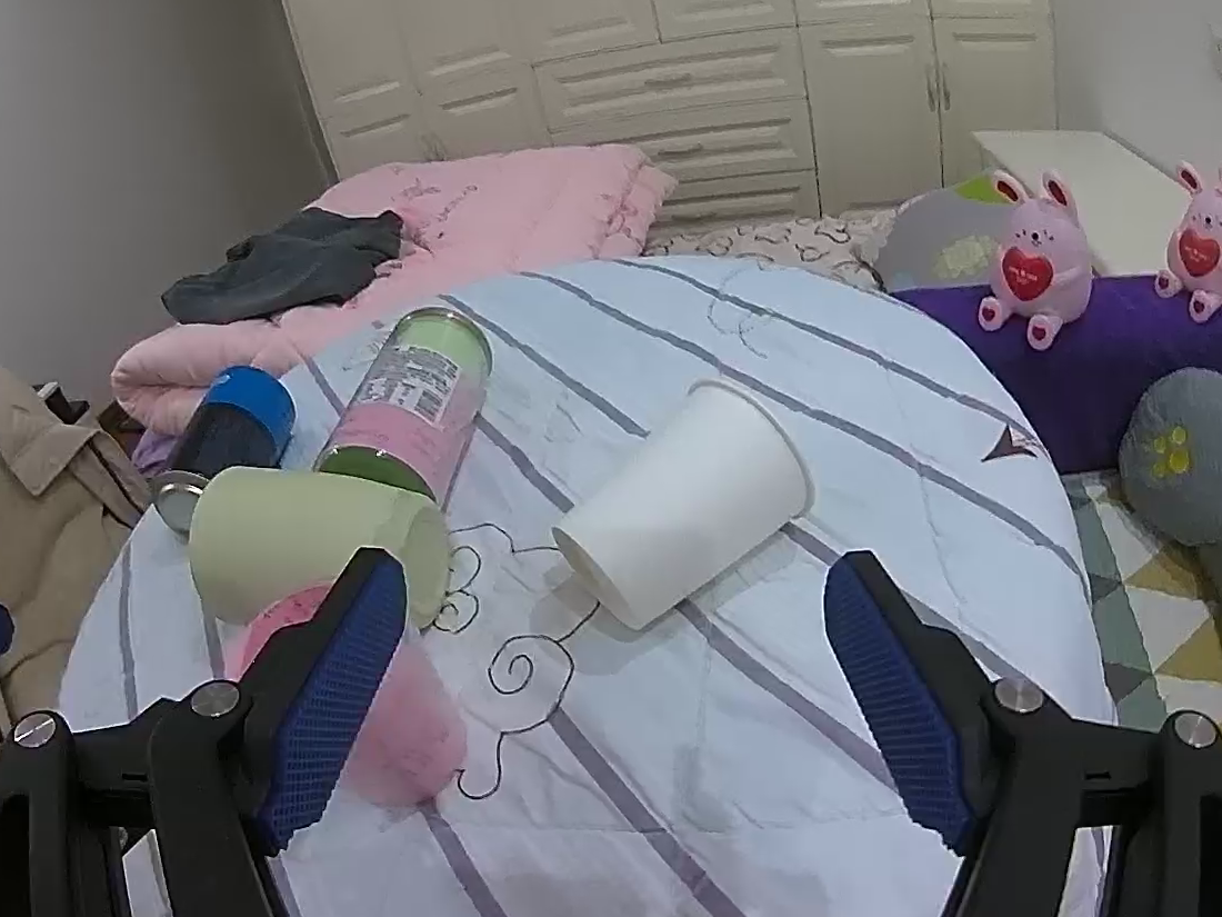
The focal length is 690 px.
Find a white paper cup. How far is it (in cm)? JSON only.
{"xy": [720, 477], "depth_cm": 24.4}
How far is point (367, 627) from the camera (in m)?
0.096
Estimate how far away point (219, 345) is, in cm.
101.8
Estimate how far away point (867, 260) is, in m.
1.337
